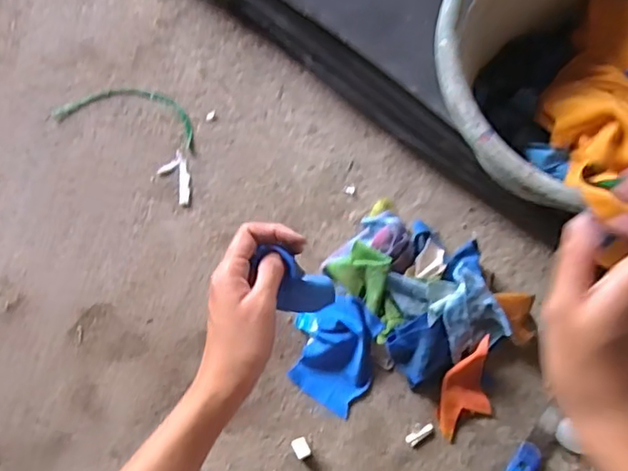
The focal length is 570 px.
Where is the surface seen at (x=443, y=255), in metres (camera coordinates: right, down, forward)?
(0.129, 0.020, 0.561)

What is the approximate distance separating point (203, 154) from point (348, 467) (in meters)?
0.359

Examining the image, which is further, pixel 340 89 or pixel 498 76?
pixel 340 89

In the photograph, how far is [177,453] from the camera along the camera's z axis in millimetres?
330

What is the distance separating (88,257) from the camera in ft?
1.980

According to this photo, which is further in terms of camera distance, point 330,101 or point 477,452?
point 330,101

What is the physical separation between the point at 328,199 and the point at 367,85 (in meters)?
0.127

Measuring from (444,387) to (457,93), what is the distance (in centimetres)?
28.5

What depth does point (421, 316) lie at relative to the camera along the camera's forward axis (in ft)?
1.777

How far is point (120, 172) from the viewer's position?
0.625 m

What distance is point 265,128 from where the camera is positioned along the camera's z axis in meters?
0.636

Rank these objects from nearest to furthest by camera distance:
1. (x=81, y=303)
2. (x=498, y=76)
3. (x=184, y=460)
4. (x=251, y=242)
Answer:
(x=184, y=460)
(x=251, y=242)
(x=498, y=76)
(x=81, y=303)

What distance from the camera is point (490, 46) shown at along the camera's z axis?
0.487 meters

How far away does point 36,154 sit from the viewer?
24.82 inches

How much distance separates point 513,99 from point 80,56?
0.486 m

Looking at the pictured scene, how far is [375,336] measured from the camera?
547 millimetres

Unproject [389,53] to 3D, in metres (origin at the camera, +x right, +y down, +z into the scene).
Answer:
(0.076, -0.185, 0.572)

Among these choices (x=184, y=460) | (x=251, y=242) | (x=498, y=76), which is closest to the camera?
(x=184, y=460)

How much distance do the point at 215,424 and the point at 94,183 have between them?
37.0cm

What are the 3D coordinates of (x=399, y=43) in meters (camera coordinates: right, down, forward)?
(0.087, -0.195, 0.574)

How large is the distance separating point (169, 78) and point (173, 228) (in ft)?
0.592

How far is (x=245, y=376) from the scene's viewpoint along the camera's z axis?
14.10 inches
